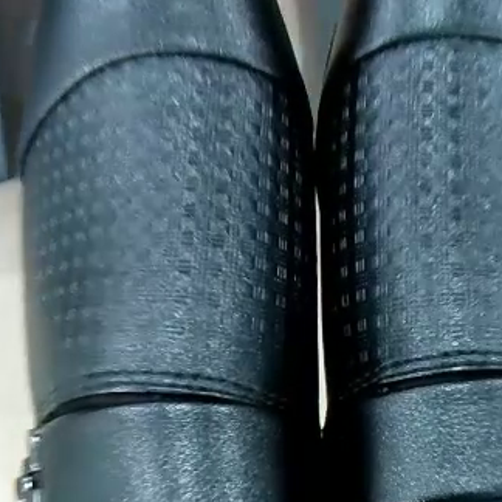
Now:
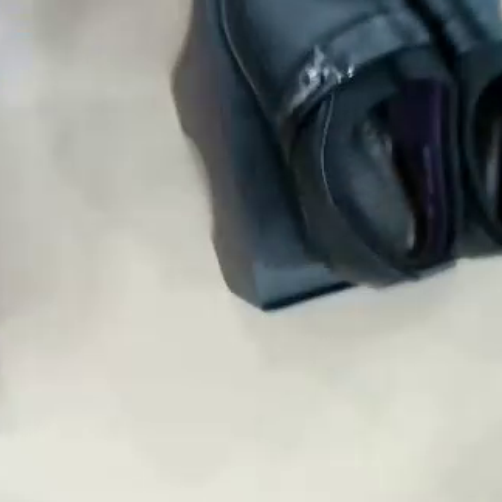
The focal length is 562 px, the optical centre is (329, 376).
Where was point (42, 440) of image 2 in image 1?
hidden
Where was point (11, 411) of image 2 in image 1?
hidden
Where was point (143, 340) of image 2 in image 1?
hidden
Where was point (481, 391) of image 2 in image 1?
out of view
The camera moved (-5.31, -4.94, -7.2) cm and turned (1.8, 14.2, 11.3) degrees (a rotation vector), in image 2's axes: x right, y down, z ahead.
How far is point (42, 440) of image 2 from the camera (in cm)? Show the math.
Same point in image 1: hidden, so can't triangulate
Depth: about 35.7 cm
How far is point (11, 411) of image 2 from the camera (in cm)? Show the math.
Same point in image 1: hidden, so can't triangulate
Depth: about 34.5 cm
